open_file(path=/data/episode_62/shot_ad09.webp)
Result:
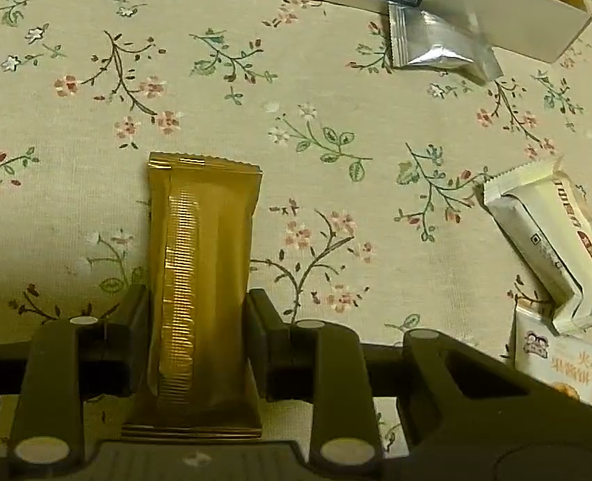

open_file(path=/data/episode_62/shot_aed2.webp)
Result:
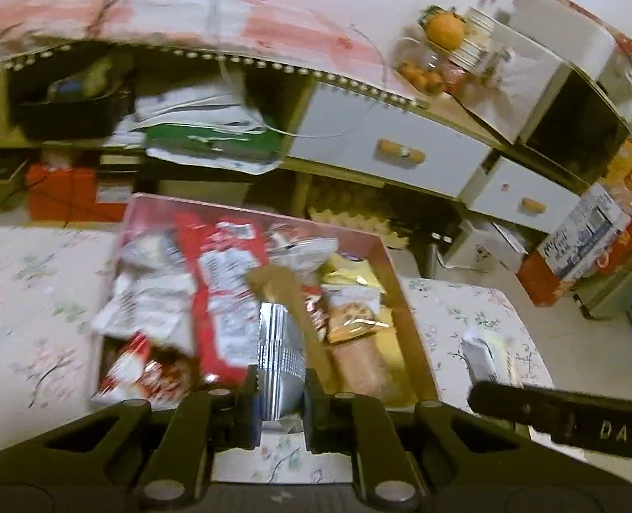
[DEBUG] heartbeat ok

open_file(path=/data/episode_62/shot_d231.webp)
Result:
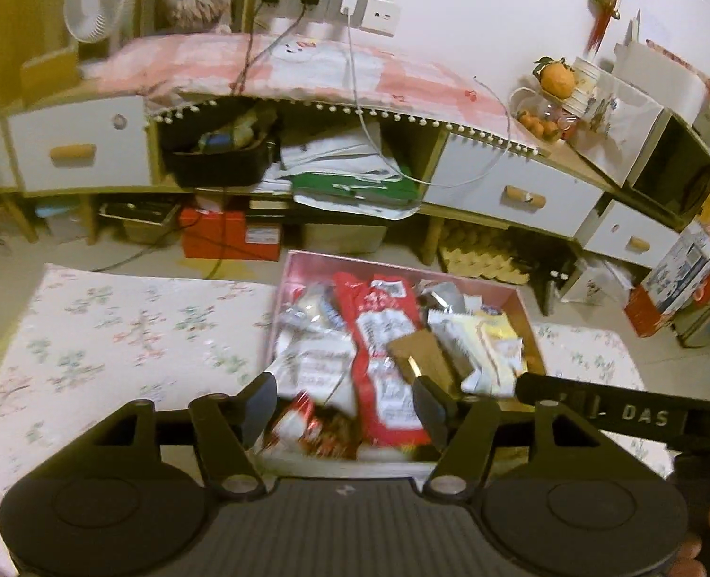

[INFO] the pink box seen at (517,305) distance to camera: 355 millimetres
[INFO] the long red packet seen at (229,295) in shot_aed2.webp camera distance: 247 millimetres
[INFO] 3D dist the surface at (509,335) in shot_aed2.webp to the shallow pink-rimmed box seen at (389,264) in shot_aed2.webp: 218 millimetres
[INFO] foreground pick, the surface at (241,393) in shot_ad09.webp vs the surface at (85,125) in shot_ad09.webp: The surface at (241,393) in shot_ad09.webp
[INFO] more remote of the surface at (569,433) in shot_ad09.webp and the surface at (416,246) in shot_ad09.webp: The surface at (416,246) in shot_ad09.webp
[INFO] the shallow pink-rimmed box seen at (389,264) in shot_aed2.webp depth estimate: 380 millimetres
